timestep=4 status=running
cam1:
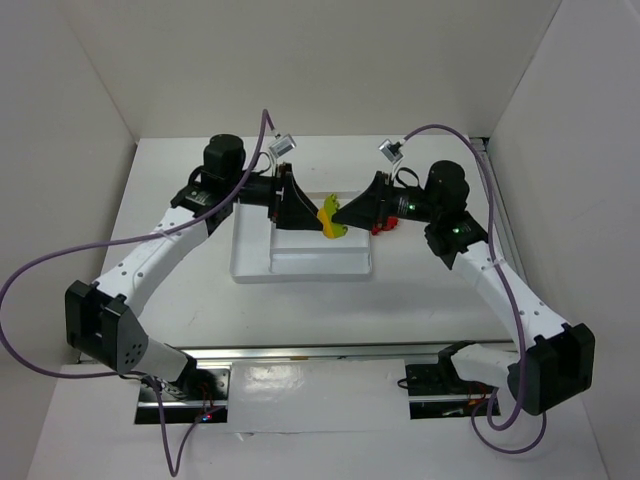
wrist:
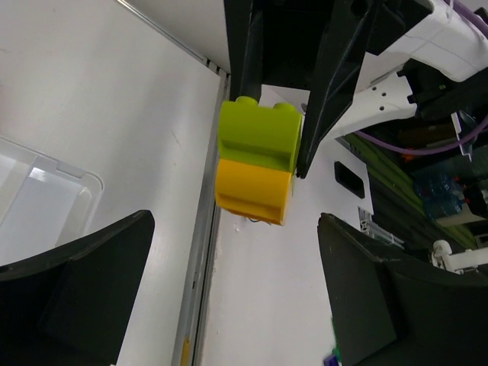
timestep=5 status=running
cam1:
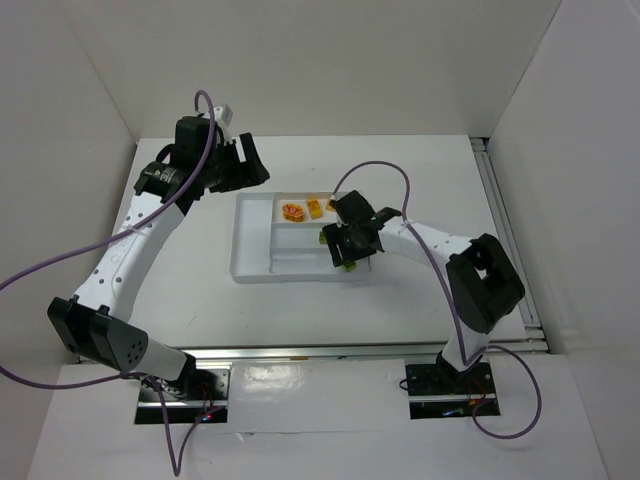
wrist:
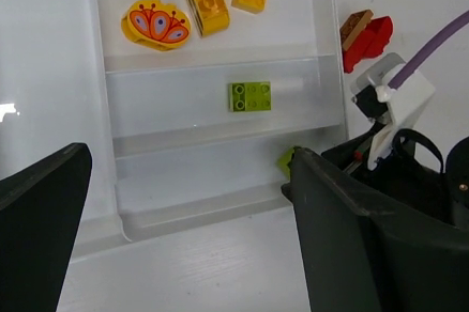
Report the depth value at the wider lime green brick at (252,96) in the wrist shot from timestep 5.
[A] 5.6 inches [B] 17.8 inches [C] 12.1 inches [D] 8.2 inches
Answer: B
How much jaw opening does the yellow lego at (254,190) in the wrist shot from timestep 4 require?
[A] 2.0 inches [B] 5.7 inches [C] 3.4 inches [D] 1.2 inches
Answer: D
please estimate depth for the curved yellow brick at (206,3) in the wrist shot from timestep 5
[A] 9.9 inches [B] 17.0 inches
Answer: B
